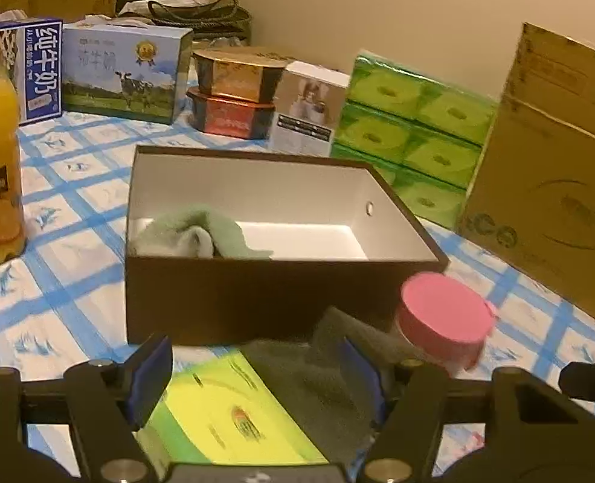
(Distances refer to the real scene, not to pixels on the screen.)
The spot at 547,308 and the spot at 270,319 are 47.7cm apart.
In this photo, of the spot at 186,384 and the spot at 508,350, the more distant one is the spot at 508,350.
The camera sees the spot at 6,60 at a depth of 70.6cm.
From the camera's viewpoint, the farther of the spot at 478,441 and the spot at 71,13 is the spot at 71,13.
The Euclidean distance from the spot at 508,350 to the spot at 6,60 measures 101.1cm.
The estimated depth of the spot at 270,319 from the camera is 45.5cm.
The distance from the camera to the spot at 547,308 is 64.7cm.
